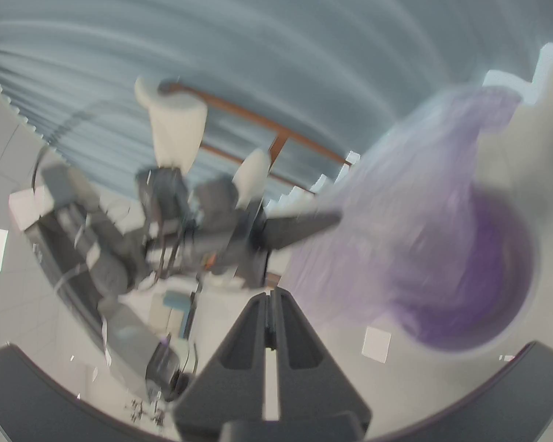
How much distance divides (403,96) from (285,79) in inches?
13.02

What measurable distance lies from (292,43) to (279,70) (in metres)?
0.085

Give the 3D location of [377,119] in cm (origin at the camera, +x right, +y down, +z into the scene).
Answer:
(34.6, -33.6, 53.9)

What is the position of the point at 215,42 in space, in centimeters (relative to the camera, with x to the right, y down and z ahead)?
(-16.1, -46.5, 35.6)

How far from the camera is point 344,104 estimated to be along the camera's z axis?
0.498m

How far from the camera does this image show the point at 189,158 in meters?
0.615

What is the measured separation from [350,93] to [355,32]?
0.695 feet

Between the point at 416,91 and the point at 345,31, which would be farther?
the point at 416,91

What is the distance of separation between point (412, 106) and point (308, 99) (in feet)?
0.995

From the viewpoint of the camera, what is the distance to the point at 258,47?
0.370 meters

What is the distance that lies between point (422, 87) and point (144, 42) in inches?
34.51

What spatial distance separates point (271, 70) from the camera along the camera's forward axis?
416 mm

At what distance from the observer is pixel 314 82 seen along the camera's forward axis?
1.471 feet

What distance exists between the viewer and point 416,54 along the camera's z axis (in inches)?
10.48

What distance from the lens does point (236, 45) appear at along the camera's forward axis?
364 millimetres

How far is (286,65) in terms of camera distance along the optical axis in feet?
1.346

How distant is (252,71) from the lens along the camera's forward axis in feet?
1.391

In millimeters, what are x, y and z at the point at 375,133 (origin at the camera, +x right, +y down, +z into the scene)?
(347, -294, 569)

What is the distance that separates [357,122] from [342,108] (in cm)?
7.6
